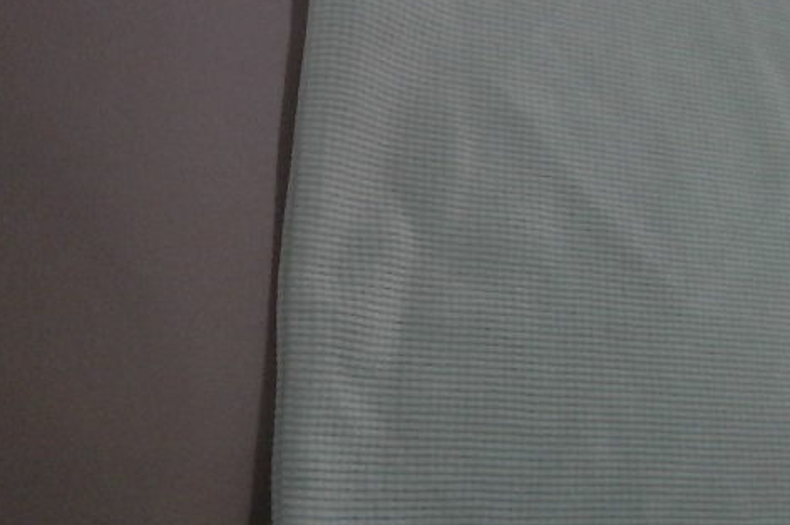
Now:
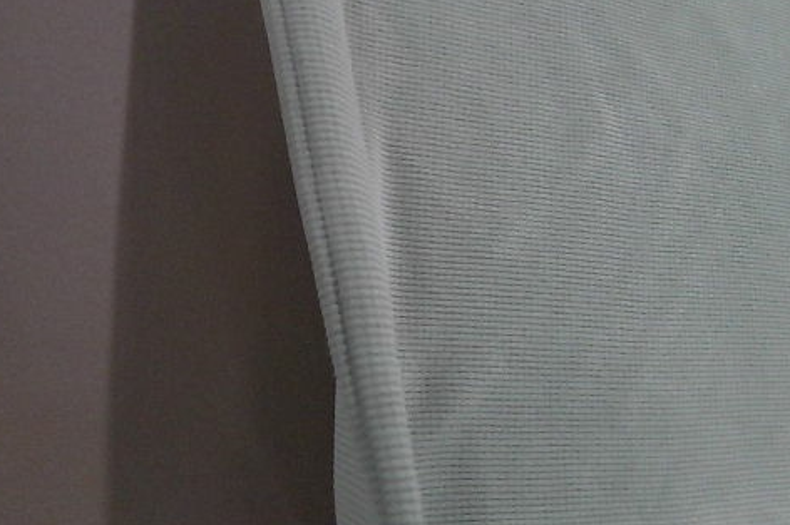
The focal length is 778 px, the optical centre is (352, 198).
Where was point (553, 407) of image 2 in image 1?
[770, 489]
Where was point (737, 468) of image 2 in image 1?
out of view
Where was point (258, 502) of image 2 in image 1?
out of view
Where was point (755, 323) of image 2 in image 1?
out of view
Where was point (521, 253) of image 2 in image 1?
[725, 310]
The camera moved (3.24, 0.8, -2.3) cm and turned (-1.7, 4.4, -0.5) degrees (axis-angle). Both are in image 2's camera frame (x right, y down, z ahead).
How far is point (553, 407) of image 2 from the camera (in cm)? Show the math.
Match in image 1: (770, 489)
Lens distortion: small
Without the rotation = (770, 489) rotated by (1.7, -4.4, 0.5) degrees = (690, 456)
Parallax in x = 690 − 553 = 137 px
Pixels from centre = 690 − 352 = 338 px
Depth = (focal length × move right − pixels from centre × move ahead) ÷ parallax = (778 × 3.24 − 338 × (-2.3)) ÷ 137 = (2520.72 − (-777.4)) ÷ 137 = 3298.12 ÷ 137 = 24.1 cm
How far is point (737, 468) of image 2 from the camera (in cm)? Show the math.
Match in image 1: out of view, so can't triangulate
Depth by eye ≈ 26.0 cm
